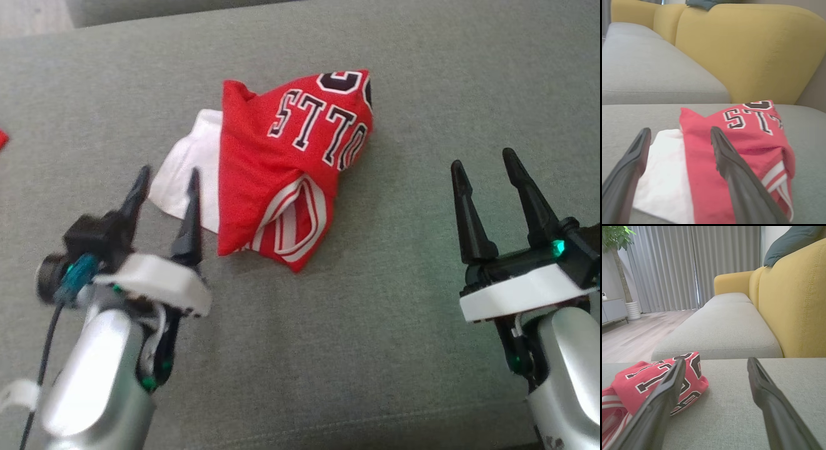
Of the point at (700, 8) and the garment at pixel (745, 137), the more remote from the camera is the point at (700, 8).
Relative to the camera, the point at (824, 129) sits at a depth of 0.472 m.
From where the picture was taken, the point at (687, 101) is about 0.561 m away.
